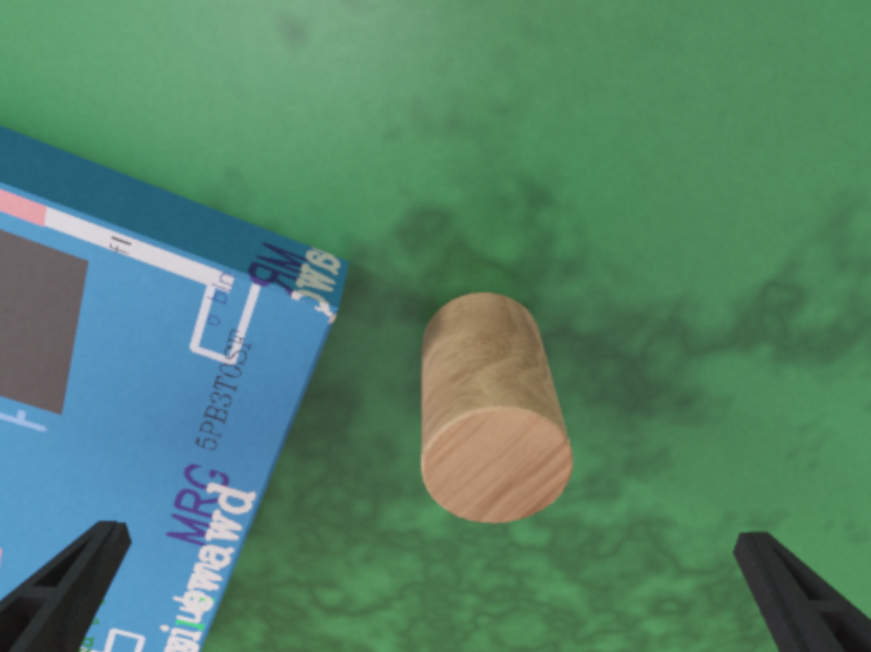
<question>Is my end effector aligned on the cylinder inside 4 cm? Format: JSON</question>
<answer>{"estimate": true}</answer>
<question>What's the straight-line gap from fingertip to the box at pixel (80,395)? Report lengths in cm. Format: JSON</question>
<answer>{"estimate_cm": 7.3}</answer>
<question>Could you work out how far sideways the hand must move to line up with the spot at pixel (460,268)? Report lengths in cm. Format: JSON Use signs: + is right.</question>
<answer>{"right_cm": 0.5}</answer>
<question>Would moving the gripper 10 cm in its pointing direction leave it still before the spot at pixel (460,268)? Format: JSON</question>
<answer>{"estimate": false}</answer>
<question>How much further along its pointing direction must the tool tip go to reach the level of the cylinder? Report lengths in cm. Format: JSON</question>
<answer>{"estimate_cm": 1.2}</answer>
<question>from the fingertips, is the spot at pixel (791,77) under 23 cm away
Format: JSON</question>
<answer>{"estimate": true}</answer>
